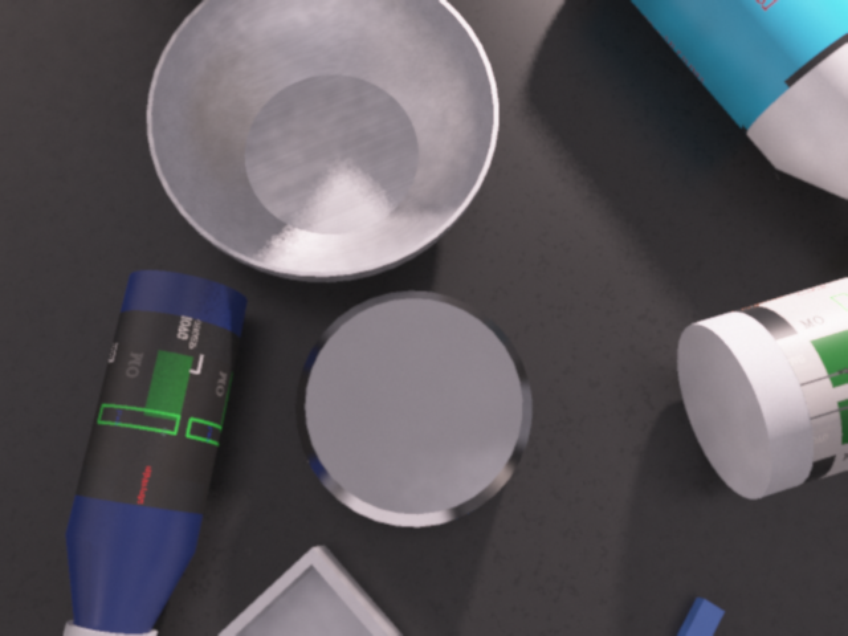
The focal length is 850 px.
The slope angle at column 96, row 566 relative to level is 22°.
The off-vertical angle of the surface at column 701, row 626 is 89°.
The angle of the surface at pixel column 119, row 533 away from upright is 85°.
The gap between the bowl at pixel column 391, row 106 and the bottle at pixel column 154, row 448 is 1.0 cm.
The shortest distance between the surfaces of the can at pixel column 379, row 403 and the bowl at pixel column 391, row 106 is 0.9 cm.
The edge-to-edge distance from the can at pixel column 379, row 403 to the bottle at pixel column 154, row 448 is 2.6 cm.
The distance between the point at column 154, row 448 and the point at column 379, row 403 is 7.8 cm.
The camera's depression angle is 76°.
